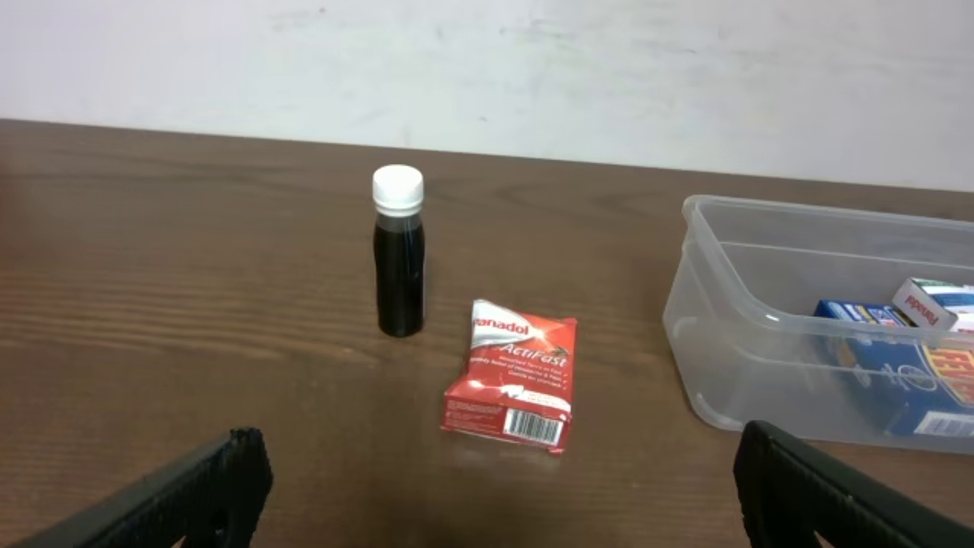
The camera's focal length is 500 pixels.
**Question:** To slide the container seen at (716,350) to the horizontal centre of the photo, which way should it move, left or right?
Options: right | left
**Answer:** left

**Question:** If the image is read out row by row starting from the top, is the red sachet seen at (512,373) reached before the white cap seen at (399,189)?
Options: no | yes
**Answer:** no

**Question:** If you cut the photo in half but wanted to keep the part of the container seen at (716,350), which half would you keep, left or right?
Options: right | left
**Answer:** right

